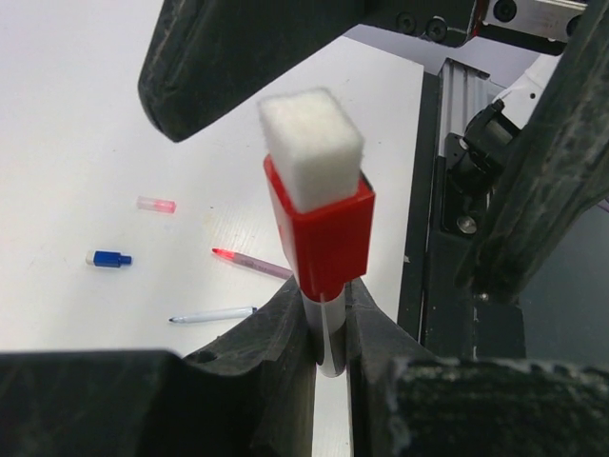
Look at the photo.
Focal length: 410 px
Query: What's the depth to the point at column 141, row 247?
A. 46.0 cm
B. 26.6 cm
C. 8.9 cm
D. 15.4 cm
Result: A
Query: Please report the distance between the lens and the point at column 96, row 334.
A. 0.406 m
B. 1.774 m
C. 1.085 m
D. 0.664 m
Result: A
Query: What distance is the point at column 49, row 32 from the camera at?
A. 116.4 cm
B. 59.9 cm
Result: B
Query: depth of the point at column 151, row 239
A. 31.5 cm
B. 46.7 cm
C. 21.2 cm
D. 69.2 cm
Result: B
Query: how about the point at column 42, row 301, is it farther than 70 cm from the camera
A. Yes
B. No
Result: B
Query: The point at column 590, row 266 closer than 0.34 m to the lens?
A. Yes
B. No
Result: B
